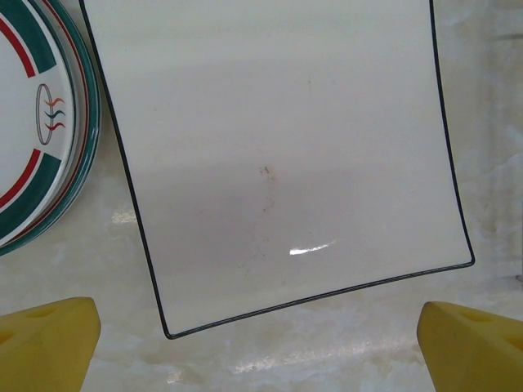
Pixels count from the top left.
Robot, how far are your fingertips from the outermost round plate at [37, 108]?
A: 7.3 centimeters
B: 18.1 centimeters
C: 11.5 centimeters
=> B: 18.1 centimeters
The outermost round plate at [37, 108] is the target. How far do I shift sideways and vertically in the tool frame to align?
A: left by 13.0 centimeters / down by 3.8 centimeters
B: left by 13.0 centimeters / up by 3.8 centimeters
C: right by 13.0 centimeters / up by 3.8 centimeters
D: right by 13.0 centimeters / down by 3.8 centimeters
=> B: left by 13.0 centimeters / up by 3.8 centimeters
